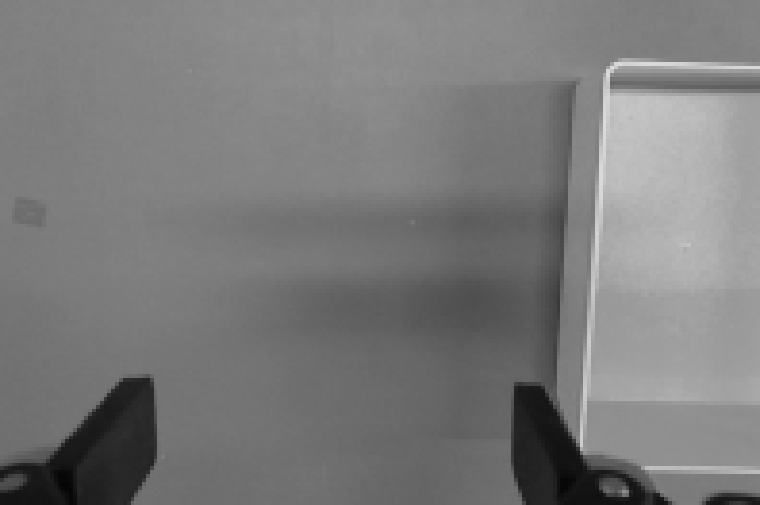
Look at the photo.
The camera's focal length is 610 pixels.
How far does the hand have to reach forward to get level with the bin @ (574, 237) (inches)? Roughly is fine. Close to 14 in.
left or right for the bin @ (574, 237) Hmm, right.
